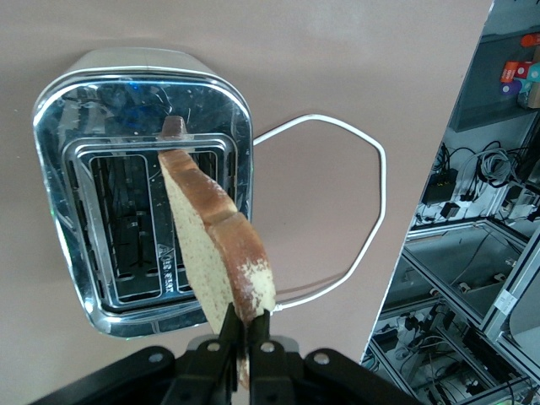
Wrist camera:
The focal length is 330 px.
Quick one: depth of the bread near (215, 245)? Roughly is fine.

144 millimeters

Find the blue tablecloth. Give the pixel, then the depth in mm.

There isn't a blue tablecloth in this view.

